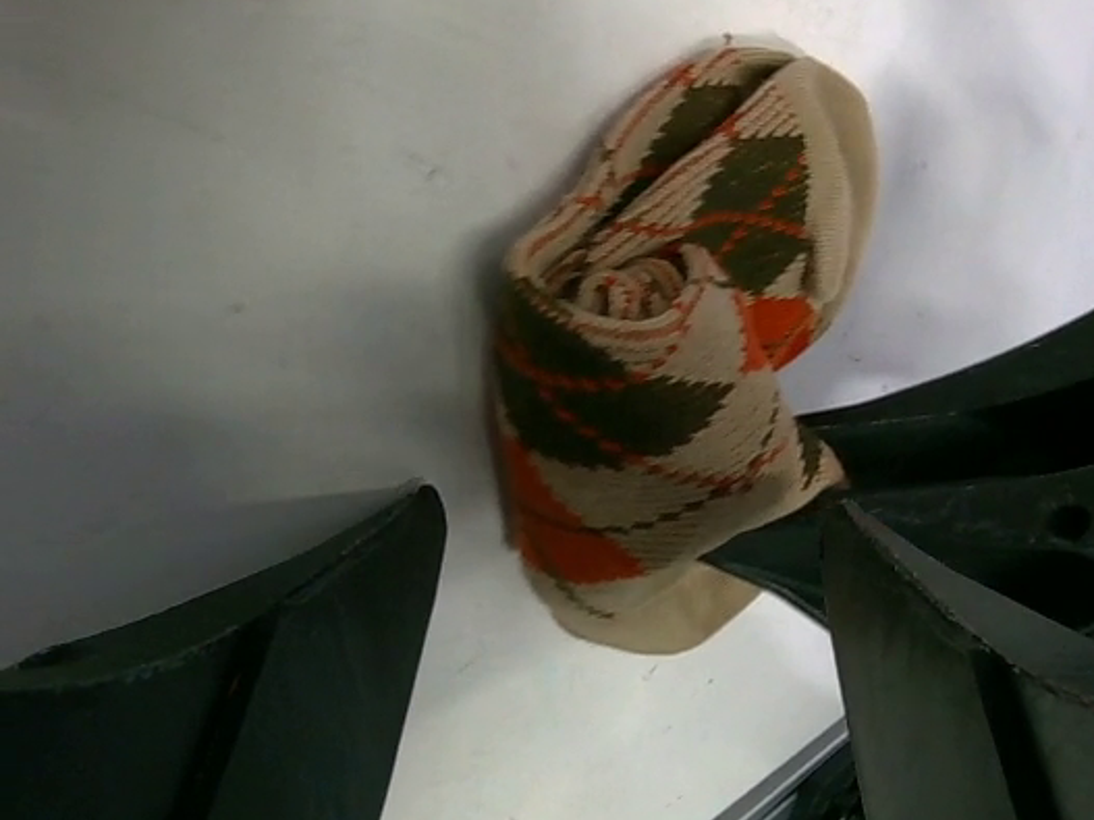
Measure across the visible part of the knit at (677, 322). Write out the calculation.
Actual size: about 14.0 cm
Opposite edges: (639, 651), (710, 51)
Size in pixels = sqrt((710 - 639)^2 + (651 - 51)^2) = 604 px
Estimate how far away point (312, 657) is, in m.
0.10
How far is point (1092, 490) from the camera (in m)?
0.16
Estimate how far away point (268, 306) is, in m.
0.12
